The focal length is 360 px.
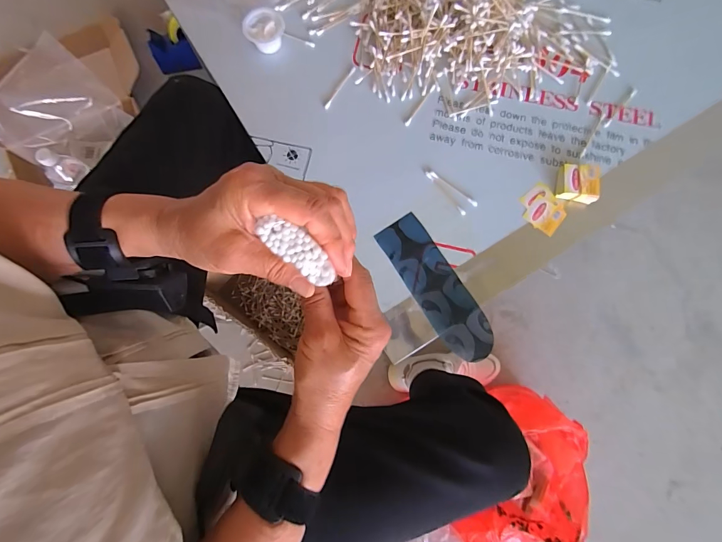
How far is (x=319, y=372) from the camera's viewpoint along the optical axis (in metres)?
0.249

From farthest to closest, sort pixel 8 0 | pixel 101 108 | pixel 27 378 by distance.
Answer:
pixel 8 0
pixel 101 108
pixel 27 378

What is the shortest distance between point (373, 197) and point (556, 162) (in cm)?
24.5

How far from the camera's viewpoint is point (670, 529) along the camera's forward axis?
0.813m

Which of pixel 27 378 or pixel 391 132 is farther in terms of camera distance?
pixel 391 132

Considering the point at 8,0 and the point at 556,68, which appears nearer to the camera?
the point at 556,68

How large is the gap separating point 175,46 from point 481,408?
42.14 inches

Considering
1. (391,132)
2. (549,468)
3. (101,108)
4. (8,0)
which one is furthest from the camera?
(8,0)

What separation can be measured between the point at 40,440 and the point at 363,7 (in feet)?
1.909

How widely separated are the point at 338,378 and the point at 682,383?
1.016 m

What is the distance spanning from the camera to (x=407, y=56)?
48.3 centimetres

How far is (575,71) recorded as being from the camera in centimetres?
49.3

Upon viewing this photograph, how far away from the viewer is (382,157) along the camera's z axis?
0.480 meters

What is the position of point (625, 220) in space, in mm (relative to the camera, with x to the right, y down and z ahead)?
(671, -128, 910)

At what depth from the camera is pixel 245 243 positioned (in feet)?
0.725

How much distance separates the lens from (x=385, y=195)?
0.467m

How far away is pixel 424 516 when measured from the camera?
348 mm

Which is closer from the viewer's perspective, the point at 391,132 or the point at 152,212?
the point at 152,212

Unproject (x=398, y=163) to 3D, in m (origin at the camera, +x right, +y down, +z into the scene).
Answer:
(0.049, -0.142, 0.473)

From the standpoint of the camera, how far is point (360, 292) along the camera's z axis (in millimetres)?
260

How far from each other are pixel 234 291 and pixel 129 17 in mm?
825

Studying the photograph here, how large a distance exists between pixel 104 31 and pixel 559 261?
138.9 centimetres

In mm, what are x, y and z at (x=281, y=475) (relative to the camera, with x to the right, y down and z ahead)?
(-53, 136, 239)
